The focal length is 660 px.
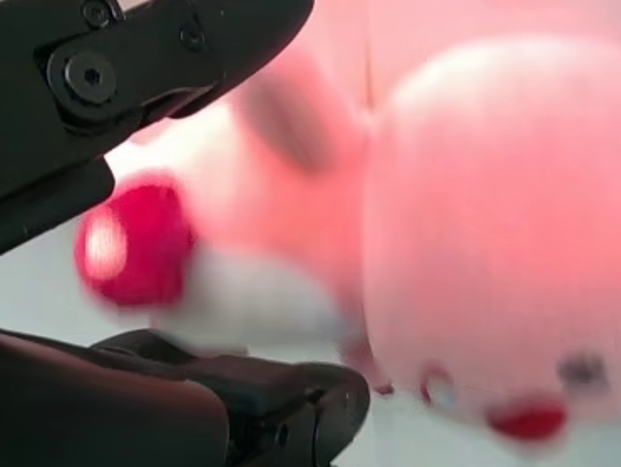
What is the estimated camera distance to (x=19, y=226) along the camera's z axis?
0.076 metres

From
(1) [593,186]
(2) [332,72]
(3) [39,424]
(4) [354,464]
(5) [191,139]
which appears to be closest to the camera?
(3) [39,424]

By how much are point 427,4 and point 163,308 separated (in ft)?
0.377

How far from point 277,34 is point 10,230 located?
0.166 feet

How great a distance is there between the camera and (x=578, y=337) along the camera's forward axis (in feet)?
0.531

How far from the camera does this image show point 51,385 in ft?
0.218

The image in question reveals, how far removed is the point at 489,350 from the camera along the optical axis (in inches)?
6.60

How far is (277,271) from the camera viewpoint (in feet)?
0.580

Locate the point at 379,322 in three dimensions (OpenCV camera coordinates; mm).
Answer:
(18, 24, 178)

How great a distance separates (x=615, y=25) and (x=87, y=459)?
7.35 inches

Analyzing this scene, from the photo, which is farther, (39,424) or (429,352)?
(429,352)

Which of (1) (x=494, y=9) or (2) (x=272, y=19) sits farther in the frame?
(1) (x=494, y=9)

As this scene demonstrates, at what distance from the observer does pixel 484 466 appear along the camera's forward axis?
1.463 ft

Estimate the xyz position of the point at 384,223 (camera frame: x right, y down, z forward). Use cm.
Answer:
(1.9, -0.2, 17.4)

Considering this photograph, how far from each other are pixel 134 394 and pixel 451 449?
1.283 feet

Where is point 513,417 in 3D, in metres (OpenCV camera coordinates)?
(0.051, 0.047, 0.172)

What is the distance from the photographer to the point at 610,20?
19.5cm

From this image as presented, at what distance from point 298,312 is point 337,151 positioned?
0.044 m

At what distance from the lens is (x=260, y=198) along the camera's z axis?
182 mm

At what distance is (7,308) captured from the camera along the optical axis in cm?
35.0

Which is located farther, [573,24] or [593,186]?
[573,24]

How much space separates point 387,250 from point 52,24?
11.3 cm

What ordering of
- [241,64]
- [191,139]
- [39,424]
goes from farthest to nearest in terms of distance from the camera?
[191,139]
[241,64]
[39,424]
